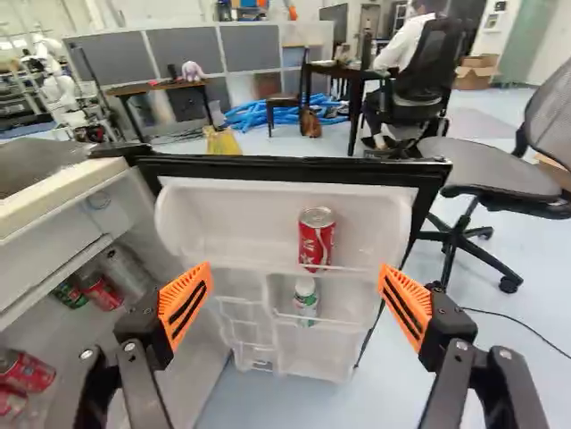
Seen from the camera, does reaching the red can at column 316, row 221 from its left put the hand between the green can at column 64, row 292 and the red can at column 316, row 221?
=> Yes
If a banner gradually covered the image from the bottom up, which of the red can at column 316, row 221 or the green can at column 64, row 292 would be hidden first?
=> The green can
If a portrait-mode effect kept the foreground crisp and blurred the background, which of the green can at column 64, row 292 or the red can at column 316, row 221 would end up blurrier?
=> The green can
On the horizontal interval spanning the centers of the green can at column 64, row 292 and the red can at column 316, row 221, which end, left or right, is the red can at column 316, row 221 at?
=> Right
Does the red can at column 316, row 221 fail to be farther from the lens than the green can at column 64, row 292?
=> Yes
